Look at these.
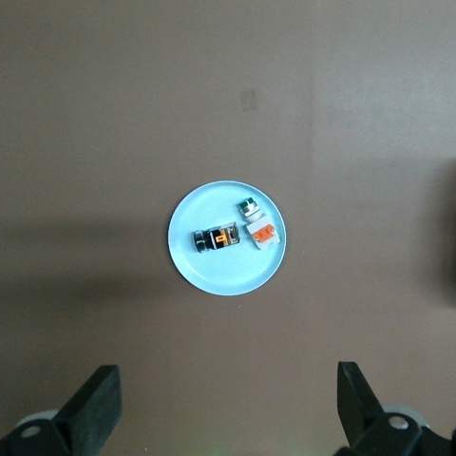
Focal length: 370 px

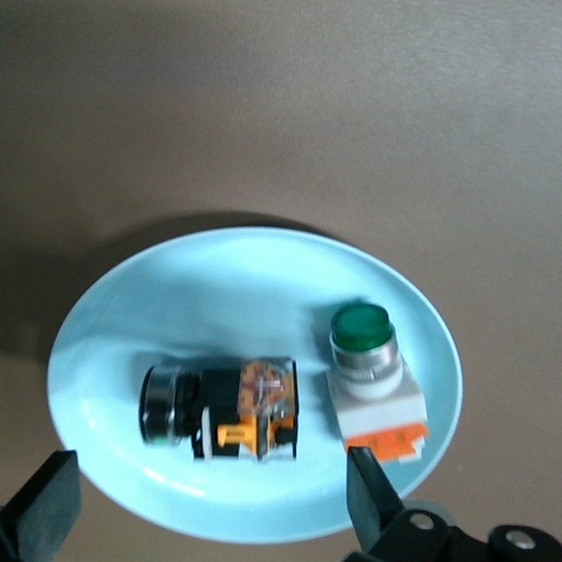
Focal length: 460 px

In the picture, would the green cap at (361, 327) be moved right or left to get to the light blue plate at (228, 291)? left
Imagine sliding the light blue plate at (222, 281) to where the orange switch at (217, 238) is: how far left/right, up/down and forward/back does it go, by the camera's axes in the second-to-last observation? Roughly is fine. left by 0cm, up by 7cm, back by 4cm
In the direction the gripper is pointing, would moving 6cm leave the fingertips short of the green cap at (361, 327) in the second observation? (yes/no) no
